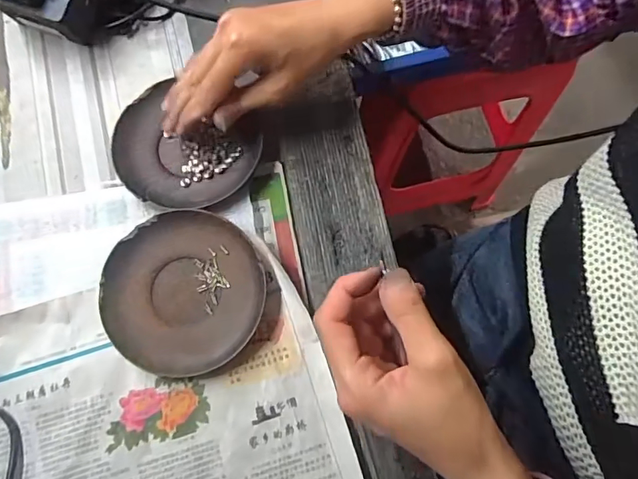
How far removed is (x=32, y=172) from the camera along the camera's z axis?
1.198ft

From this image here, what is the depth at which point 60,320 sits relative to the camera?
332 mm

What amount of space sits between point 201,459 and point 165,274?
132mm

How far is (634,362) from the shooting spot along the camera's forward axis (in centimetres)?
33.1

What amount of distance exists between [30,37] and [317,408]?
1.293 feet

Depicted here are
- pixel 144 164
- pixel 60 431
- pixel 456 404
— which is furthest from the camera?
pixel 144 164

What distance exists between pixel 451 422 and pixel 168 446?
0.196 metres

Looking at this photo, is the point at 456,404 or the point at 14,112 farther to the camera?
the point at 14,112

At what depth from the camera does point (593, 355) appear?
13.83 inches

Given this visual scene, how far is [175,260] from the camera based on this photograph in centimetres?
34.4

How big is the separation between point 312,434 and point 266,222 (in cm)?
15.9

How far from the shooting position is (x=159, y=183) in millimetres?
362

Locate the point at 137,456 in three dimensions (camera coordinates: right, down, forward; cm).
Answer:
(-12.5, 15.0, 31.4)

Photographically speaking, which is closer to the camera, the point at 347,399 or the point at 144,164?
the point at 347,399

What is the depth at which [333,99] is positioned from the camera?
39.9 cm

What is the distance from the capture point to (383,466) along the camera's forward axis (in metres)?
0.315

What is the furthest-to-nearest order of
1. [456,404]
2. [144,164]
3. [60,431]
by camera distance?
[144,164], [60,431], [456,404]

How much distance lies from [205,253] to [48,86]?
207mm

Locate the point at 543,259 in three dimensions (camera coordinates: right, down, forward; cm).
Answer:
(19.0, 1.7, 40.8)

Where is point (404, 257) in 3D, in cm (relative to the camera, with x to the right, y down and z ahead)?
(10.1, 2.2, 56.5)

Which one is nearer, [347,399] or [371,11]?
[347,399]

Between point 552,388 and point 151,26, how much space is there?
0.452 m

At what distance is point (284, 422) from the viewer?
32.4 cm
